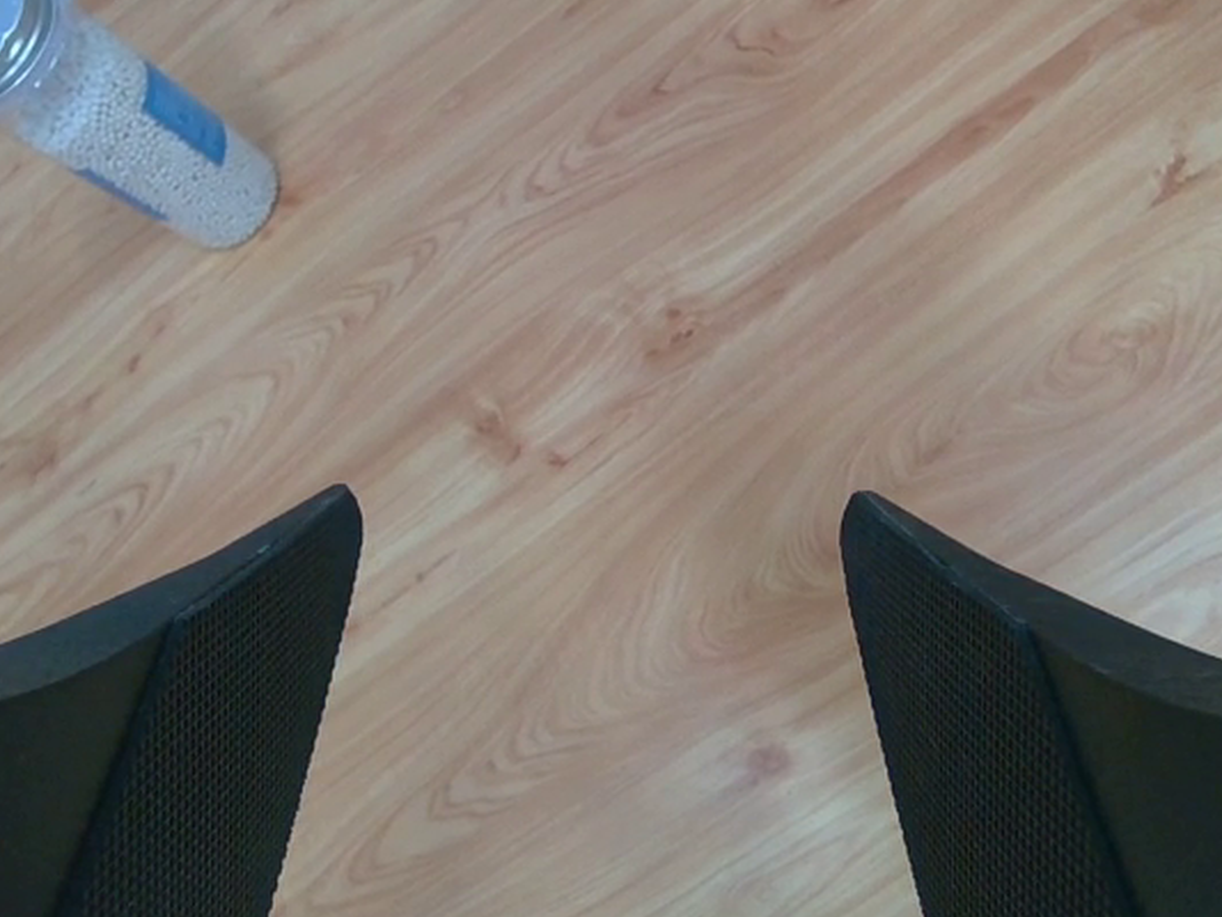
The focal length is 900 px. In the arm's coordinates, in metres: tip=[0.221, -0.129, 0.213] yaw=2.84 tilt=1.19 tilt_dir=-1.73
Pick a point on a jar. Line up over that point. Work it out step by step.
Jar: at (3, 46)
Going straight down, the gripper lands at: (775, 601)
Gap right in the picture ~ -0.250 m
Gap up in the picture ~ 0.189 m
Picture right, in the arm's axes = (cos(yaw), sin(yaw)) = (cos(2.84), sin(2.84)) = (-0.955, 0.297)
Picture up, in the arm's axes = (-sin(yaw), cos(yaw)) = (-0.297, -0.955)
Move = gap right * picture right + gap up * picture up = -0.250 * (-0.955, 0.297) + 0.189 * (-0.297, -0.955) = (0.183, -0.255) m
Target = tip + move = (0.221, -0.129) + (0.183, -0.255) = (0.404, -0.384) m
Length of the move = sqrt(0.183**2 + (-0.255)**2) = 0.314 m
Already lined up (within 0.02 m)? 0.314 >= 0.02, so no
